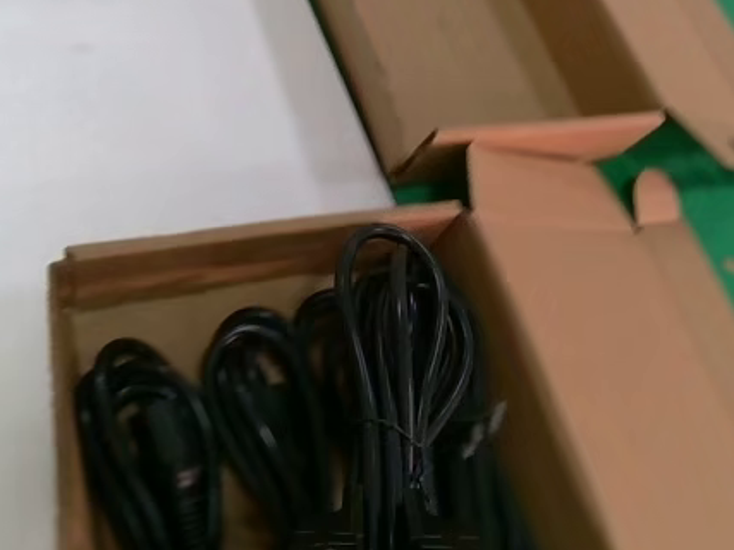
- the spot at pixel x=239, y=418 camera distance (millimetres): 266
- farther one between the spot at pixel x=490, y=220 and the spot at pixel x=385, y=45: spot at pixel x=385, y=45
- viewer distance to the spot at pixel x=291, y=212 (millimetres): 350
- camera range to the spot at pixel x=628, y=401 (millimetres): 339
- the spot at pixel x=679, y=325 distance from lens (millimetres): 422
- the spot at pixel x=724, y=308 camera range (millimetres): 445
